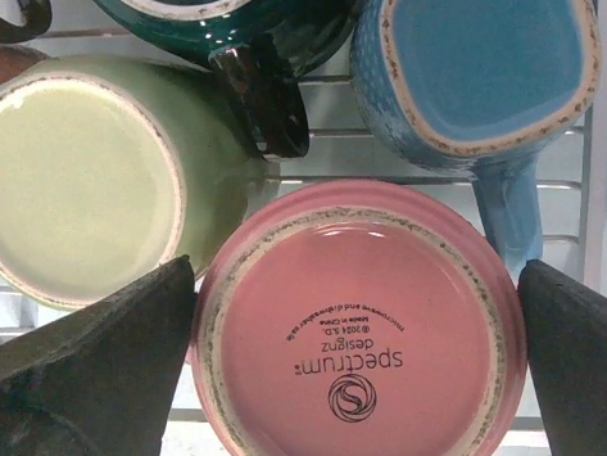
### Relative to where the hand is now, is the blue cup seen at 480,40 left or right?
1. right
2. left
1

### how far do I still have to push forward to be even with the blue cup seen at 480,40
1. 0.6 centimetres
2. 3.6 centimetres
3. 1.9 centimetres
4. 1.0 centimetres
2

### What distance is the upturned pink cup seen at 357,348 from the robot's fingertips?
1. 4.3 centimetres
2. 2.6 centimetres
2

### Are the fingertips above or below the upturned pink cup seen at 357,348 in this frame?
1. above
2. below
1

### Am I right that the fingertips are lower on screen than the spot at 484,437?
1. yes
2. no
2

